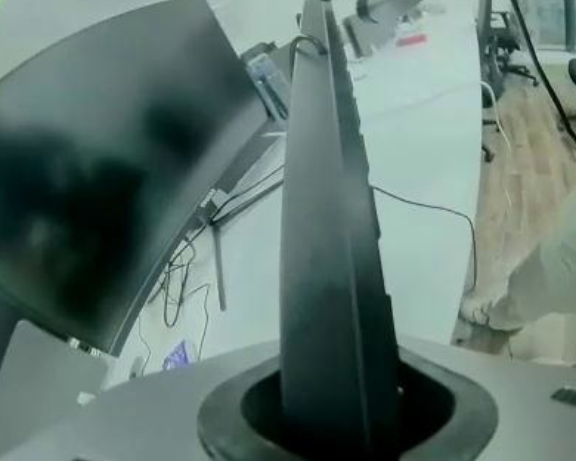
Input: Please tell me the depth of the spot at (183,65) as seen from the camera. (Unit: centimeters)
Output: 36 cm from the camera.
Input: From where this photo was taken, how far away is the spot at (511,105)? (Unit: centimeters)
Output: Approximately 117 cm.
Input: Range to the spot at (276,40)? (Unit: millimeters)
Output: Estimated at 2964 mm.
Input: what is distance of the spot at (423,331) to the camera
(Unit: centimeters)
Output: Around 19 cm.
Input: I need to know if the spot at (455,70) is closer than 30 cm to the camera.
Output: no
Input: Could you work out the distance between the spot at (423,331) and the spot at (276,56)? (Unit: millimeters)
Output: Approximately 823 mm.
